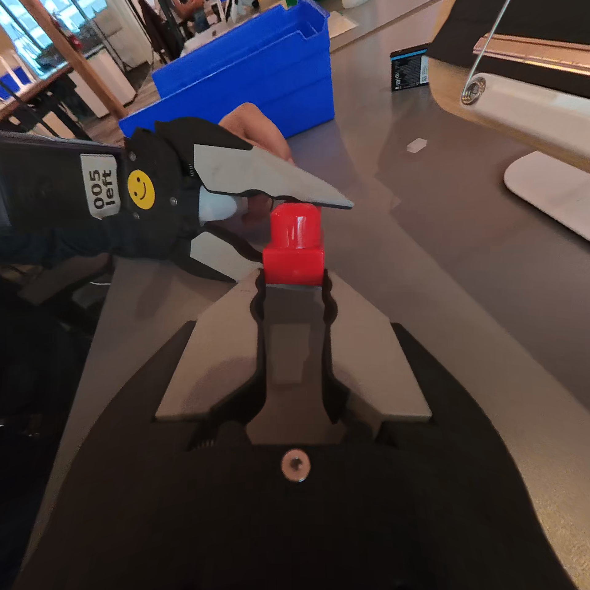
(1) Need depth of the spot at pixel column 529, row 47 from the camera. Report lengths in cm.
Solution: ~11.9 cm
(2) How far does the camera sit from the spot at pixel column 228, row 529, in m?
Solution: ~0.041 m
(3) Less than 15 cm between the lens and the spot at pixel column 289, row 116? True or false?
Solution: False
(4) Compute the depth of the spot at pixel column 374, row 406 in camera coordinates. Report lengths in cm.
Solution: ~6.5 cm
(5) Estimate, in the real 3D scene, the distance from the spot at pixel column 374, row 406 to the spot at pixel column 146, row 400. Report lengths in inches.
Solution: ~2.4 in
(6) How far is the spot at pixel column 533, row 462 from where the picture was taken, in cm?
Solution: ~11.8 cm
